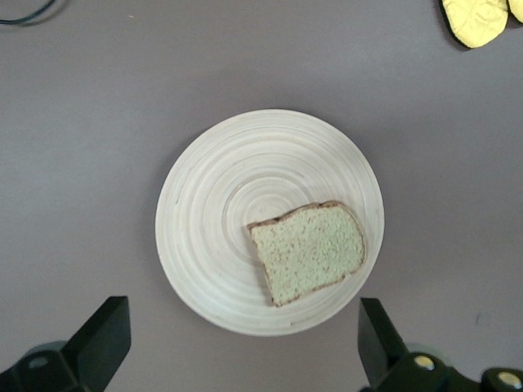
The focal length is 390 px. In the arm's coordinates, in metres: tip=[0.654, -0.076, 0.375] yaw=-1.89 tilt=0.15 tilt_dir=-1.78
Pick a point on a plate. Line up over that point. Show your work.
Plate: at (216, 189)
Where the gripper would land: (222, 201)
Offset right in the image ≈ -0.006 m
Offset up in the image ≈ 0.016 m
Image right, in the arm's axes = (cos(yaw), sin(yaw)) = (cos(-1.89), sin(-1.89)) = (-0.314, -0.949)
Image up, in the arm's axes = (-sin(yaw), cos(yaw)) = (0.949, -0.314)
Move = offset right × image right + offset up × image up = -0.006 × (-0.314, -0.949) + 0.016 × (0.949, -0.314) = (0.017, 0.001) m
Target = tip + move = (0.654, -0.076) + (0.017, 0.001) = (0.671, -0.075) m
Distance to move = √(0.017² + 0.001²) = 0.017 m
Lined up before the move (within 0.02 m)? 0.017 < 0.02, so yes
